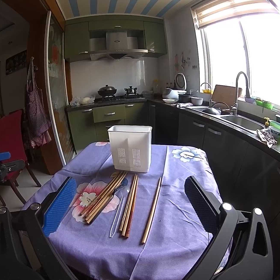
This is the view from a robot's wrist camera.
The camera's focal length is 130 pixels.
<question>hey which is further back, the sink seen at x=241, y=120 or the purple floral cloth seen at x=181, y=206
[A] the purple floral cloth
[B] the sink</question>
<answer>[B]</answer>
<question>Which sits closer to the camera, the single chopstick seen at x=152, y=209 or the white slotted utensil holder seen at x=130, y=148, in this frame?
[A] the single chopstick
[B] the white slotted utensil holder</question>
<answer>[A]</answer>
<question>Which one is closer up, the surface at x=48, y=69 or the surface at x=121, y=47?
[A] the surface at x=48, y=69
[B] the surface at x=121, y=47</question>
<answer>[A]</answer>
